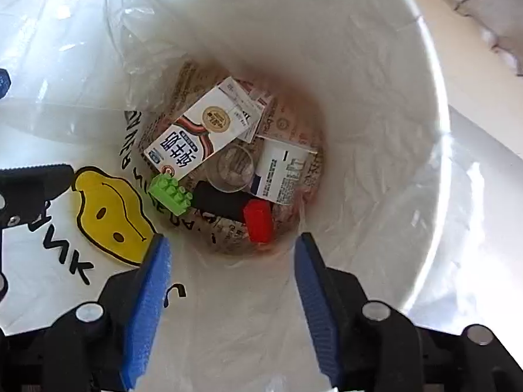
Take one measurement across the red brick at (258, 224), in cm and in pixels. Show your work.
Physical size ≈ 4.8 cm
Edge pixels: (256, 199), (261, 245)
Size in the image = √((261 − 256)² + (245 − 199)²) = 46 px
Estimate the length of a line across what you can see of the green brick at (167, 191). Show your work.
Physical size ≈ 4.9 cm
Edge pixels: (152, 179), (188, 209)
Size in the image = √((188 − 152)² + (209 − 179)²) = 47 px
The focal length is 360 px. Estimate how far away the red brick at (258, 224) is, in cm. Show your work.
Depth = focal length × physical size ÷ size in the image = 360 × 4.8 ÷ 46 = 37.6 cm
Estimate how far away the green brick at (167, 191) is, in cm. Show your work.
Depth = focal length × physical size ÷ size in the image = 360 × 4.9 ÷ 47 = 37.5 cm
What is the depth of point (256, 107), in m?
0.34
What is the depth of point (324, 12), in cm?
18.8
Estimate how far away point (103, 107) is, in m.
0.28
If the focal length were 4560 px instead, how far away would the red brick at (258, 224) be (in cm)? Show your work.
Depth = focal length × physical size ÷ size in the image = 4560 × 4.8 ÷ 46 = 475.8 cm
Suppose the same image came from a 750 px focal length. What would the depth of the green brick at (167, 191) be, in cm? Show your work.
Depth = focal length × physical size ÷ size in the image = 750 × 4.9 ÷ 47 = 78.2 cm
